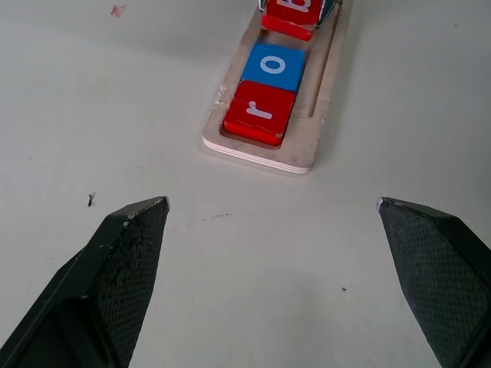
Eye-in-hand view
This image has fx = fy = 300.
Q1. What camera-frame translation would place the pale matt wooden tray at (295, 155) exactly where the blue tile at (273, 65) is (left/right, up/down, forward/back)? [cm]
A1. left: 0.9 cm; up: 5.2 cm; forward: 1.7 cm

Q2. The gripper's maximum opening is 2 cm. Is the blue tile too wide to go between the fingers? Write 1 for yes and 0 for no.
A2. 1

